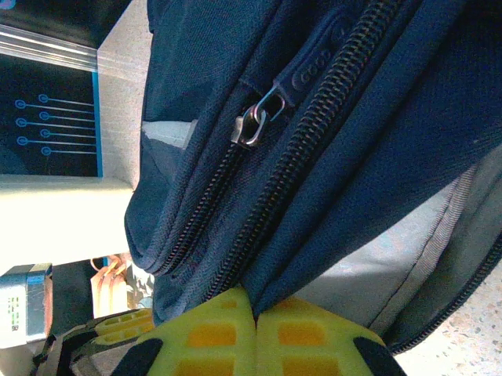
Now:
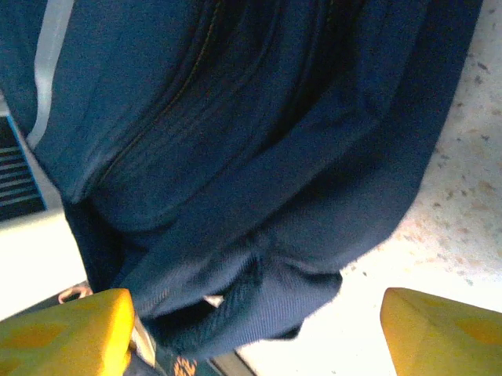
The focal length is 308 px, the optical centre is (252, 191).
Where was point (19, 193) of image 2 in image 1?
[80, 147]
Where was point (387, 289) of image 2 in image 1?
on the gripper
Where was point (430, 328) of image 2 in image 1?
on the gripper
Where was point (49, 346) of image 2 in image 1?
on the gripper
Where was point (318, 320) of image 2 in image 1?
out of view
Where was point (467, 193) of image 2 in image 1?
out of view
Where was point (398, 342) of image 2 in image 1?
on the gripper
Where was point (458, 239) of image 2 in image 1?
out of view
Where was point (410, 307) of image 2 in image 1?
on the gripper
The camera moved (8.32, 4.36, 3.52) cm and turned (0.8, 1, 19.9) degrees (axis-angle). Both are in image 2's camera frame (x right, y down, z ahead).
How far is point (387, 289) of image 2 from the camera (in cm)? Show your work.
Match in image 1: it moves with the camera, so can't triangulate
Estimated depth ≈ 9.0 cm
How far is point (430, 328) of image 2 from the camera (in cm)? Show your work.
Match in image 1: it moves with the camera, so can't triangulate
Estimated depth ≈ 6.9 cm
